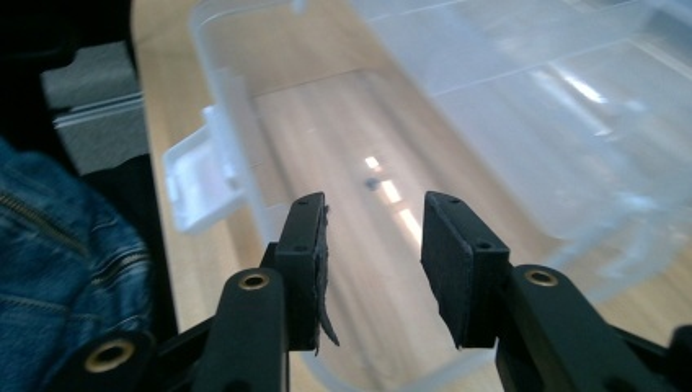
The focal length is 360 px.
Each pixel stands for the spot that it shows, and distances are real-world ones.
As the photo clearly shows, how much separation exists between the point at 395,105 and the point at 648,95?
27.4 cm

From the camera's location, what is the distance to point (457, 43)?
43.4cm

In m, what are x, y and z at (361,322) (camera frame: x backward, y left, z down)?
(-0.240, -0.012, 0.085)

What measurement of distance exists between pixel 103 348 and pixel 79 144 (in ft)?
4.609

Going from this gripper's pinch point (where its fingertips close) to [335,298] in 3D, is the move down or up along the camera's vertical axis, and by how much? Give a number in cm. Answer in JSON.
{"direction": "down", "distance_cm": 6.3}

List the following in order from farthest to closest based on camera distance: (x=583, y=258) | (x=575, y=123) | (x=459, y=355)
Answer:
(x=575, y=123) → (x=583, y=258) → (x=459, y=355)

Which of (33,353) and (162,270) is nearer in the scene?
(33,353)

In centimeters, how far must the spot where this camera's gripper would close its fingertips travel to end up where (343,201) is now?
18.4

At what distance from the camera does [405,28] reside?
0.453m

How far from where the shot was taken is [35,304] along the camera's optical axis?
23.0cm

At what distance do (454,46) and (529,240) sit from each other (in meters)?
0.267

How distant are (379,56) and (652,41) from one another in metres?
0.340

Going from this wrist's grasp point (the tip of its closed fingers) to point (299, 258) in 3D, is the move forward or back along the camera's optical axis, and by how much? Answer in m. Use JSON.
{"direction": "back", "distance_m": 0.039}

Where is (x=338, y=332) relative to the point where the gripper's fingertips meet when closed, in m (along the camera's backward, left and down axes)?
(-0.124, 0.013, 0.082)

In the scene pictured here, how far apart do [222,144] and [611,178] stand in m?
0.325

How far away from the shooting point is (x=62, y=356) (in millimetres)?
233

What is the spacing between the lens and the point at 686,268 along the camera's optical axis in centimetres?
26.3

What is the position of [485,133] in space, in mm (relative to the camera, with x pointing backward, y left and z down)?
(-344, -137, -62)

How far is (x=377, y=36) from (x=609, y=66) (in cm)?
27.2

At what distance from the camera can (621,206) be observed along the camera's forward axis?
0.295m

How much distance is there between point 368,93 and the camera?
0.376 meters

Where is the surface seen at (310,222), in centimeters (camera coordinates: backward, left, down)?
(-8.7, 0.8, 0.6)

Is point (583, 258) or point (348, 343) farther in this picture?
point (583, 258)

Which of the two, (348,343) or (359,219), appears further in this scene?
(359,219)

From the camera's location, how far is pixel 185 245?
0.272 m

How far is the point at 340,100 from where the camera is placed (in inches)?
14.57

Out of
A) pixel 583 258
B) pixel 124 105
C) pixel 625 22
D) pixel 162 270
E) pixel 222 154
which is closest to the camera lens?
pixel 222 154
